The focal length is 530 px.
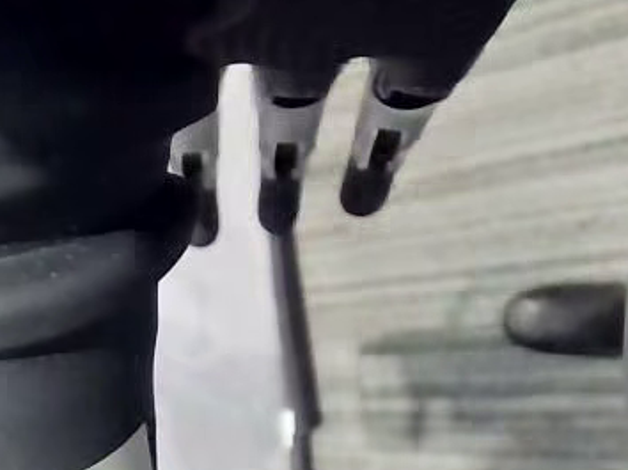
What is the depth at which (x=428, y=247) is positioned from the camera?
0.622 m

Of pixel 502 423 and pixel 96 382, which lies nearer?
pixel 96 382

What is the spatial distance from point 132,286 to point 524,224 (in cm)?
56.7

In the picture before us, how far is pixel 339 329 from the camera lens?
664mm

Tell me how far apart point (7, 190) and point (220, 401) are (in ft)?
1.630

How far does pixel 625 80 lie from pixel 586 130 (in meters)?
0.050

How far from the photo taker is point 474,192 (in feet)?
1.978

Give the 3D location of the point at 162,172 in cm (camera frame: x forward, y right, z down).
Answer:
(6.6, -1.9, -0.8)

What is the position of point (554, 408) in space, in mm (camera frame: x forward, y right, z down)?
(561, 237, 174)

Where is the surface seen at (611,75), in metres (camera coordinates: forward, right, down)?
(0.560, 0.270, -0.144)

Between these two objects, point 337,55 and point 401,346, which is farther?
point 401,346

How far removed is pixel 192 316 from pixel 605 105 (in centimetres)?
43.2

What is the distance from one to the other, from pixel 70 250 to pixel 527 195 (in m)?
0.577

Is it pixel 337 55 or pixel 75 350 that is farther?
pixel 337 55

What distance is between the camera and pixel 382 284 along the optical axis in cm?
64.2

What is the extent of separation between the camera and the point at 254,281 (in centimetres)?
61.3

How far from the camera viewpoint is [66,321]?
59 mm

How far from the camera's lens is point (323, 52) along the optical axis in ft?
0.280

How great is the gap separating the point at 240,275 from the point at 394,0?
52.2 cm

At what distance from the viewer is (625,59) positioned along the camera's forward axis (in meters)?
0.555

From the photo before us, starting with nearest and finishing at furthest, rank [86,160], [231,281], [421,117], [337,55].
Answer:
[86,160] < [337,55] < [421,117] < [231,281]

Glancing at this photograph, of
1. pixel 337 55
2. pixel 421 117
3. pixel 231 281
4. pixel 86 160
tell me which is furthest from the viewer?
pixel 231 281

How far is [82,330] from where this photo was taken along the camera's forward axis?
2.45 inches
